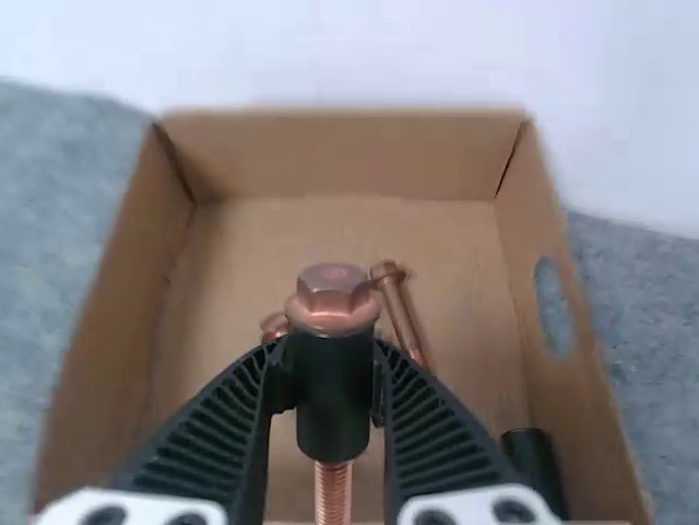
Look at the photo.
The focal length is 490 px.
Operator: What distance separates the copper bolt at 332,298 from the camera?
Robot: 10.6 centimeters.
Operator: From this vantage point, how far off is the black sleeve at 332,410?
Robot: 11.5 centimeters.
Operator: How much distance separates the camera from the cardboard box at 340,164?
Robot: 27.9 centimeters.
Operator: How much more remote from the camera is the spot at 540,175 than the spot at 447,417?
Robot: 14.1 centimeters.
Operator: closest to cam between the spot at 118,391 and the spot at 372,74?
Robot: The spot at 118,391.
Operator: Guess how far the spot at 21,266 is from the lens.
Robot: 28.0 centimeters.
Operator: What's the camera's distance to the spot at 245,153?
Robot: 27.1 centimeters.
